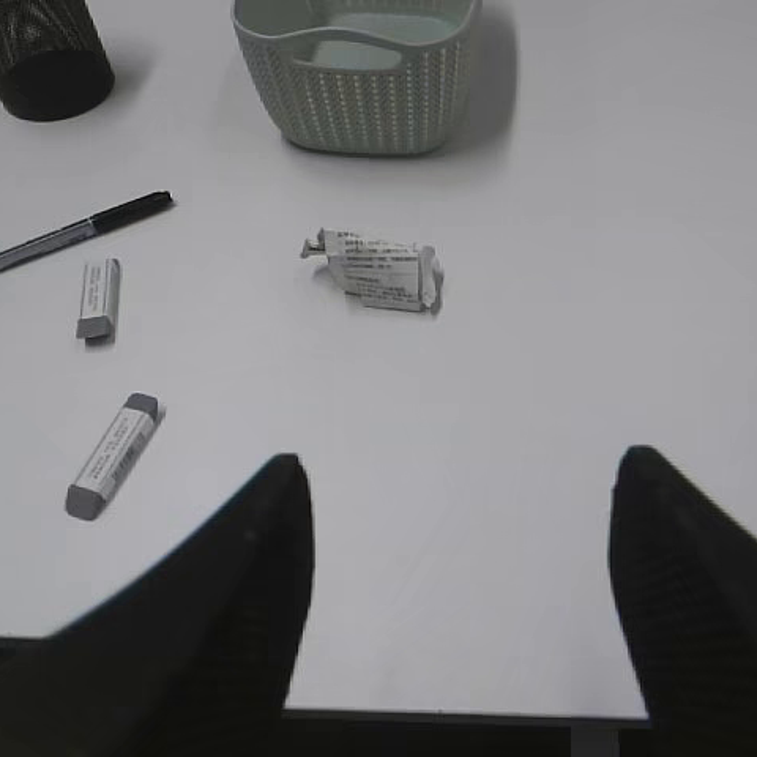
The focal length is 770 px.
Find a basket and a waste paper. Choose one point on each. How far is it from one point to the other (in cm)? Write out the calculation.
Basket: at (357, 71), depth ~ 46.4 cm
Waste paper: at (377, 268), depth ~ 42.6 cm
Offset in the image plane ~ 12.3 cm
Depth offset = 46.4 - 42.6 = 3.8 cm
Total distance = sqrt(offset in the image plane**2 + depth offset**2) = sqrt(12.3**2 + 3.8**2) = 12.9 cm
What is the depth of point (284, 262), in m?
0.470
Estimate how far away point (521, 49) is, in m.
0.610
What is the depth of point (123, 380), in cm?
41.5
